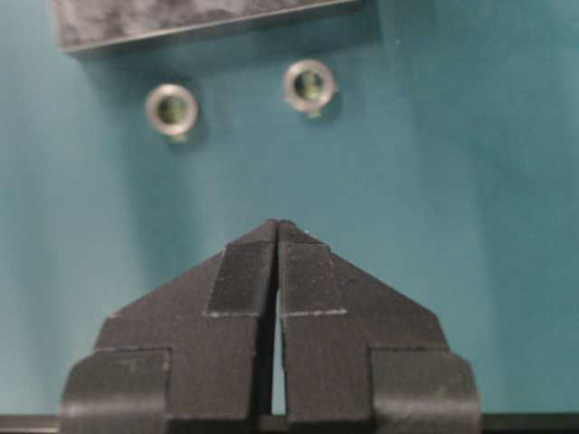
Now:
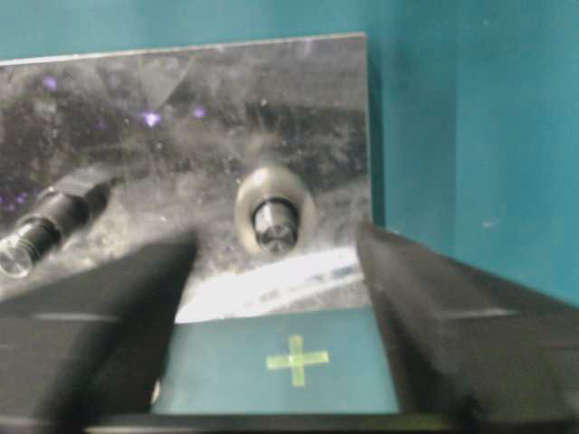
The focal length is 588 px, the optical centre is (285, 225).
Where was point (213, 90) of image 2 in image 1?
out of view
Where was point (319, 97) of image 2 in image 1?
out of view
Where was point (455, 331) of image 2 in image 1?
on the gripper
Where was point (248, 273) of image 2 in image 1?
out of view
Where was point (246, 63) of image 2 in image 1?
out of view
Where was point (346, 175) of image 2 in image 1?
out of view
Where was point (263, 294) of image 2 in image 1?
out of view
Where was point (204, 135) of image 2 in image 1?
out of view
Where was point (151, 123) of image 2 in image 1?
out of view
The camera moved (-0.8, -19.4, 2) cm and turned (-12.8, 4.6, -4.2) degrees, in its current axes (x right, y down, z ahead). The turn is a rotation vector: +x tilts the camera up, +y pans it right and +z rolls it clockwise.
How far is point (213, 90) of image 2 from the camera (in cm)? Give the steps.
Match in image 1: out of view, so can't triangulate
Depth ≈ 19.5 cm
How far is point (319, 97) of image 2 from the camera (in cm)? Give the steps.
Match in image 1: out of view, so can't triangulate
Depth ≈ 19.7 cm
